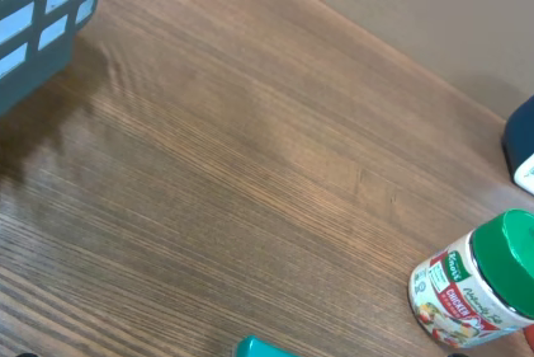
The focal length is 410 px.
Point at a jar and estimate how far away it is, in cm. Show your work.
Position in the image: (502, 280)
Edge pixels: (469, 234), (516, 328)
Size in the image = sqrt((516 - 469)**2 + (328 - 234)**2) = 105 px
Physical size ~ 6.2 cm
Distance = focal length * physical size / size in the image = 410 * 6.2 / 105 = 24.2 cm
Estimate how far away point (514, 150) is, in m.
0.490
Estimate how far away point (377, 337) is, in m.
0.270
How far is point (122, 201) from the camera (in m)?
0.246
